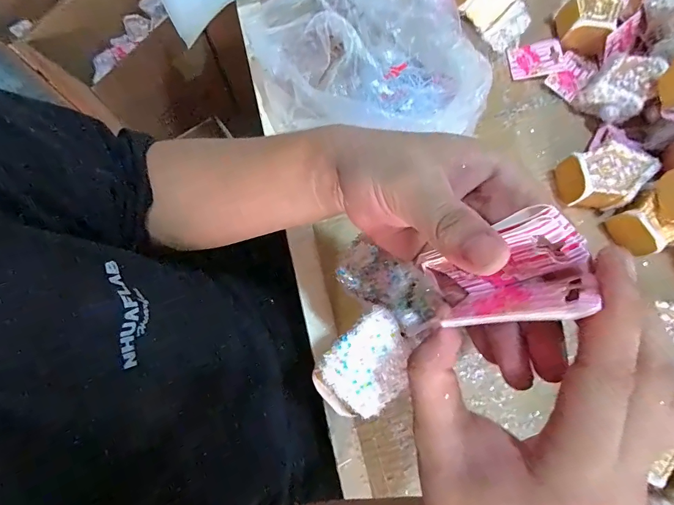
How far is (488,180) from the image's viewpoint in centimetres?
18.1

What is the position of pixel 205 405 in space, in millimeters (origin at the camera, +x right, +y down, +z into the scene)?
(-120, 140, 339)

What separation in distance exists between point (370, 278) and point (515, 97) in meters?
0.339

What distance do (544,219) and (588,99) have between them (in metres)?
0.376

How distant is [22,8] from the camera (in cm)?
99.9

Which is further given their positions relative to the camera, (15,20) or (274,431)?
(15,20)

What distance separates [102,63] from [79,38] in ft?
0.278

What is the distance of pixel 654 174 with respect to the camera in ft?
1.239

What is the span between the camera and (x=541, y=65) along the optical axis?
445 mm

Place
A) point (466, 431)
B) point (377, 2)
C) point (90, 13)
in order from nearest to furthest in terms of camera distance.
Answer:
1. point (466, 431)
2. point (377, 2)
3. point (90, 13)

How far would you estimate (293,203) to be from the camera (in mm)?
273

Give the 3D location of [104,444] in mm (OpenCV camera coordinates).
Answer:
(-183, 151, 292)

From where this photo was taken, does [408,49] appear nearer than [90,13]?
Yes

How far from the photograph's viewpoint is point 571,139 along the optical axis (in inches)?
17.03

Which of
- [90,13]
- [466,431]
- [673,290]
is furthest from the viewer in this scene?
[90,13]

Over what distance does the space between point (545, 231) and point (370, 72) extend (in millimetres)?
358

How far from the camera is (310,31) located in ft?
1.443

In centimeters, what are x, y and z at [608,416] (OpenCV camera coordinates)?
(9.6, 5.8, 13.1)

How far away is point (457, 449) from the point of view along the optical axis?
160mm

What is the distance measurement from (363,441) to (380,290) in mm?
202

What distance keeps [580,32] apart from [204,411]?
1.889 ft

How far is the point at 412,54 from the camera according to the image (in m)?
0.443

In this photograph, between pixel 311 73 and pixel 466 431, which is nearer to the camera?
pixel 466 431
